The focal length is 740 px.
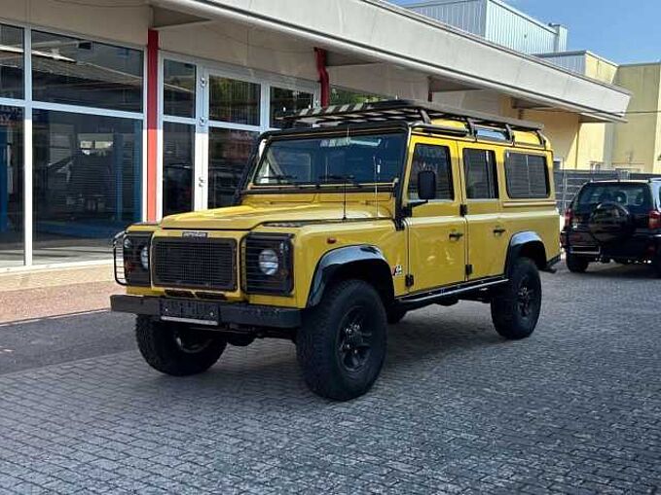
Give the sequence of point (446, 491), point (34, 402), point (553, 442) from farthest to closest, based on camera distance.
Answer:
point (34, 402) > point (553, 442) > point (446, 491)

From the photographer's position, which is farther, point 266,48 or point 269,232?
point 266,48

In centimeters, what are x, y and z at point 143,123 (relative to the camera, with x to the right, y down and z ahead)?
(-297, -196, 1170)

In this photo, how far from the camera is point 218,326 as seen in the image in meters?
5.28

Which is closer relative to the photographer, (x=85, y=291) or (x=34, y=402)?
(x=34, y=402)

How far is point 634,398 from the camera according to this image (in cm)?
571

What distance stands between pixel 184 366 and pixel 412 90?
1242 centimetres

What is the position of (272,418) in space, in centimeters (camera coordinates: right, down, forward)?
(-41, 119, 512)

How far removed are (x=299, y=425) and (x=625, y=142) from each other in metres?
31.4

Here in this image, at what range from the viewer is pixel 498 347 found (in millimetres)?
7458

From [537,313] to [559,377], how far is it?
1843 millimetres

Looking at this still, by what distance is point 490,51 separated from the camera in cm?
1717

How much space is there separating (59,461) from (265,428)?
129 centimetres

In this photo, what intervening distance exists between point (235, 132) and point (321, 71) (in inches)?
95.0

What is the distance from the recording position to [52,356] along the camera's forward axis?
689cm

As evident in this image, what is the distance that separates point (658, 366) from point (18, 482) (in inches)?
214

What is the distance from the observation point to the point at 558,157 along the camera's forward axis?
24.6 m

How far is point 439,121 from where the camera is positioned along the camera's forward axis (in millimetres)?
6915

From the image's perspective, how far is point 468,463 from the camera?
433 cm

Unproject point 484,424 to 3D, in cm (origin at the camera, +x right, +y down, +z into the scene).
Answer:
(105, 121, 503)

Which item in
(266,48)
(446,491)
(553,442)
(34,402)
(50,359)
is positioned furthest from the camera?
(266,48)

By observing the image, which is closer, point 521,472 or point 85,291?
point 521,472

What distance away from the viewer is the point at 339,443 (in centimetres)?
463
